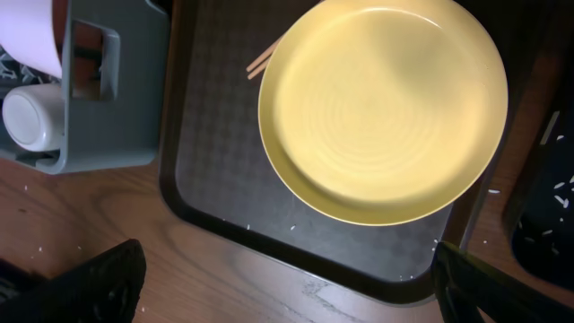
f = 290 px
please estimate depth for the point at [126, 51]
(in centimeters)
26.6 cm
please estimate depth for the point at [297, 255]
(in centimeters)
28.5 cm
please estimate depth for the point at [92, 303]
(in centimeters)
7.2 cm
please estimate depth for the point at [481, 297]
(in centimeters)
7.2 cm
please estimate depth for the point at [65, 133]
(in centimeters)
23.5 cm
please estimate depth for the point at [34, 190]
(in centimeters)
41.9 cm
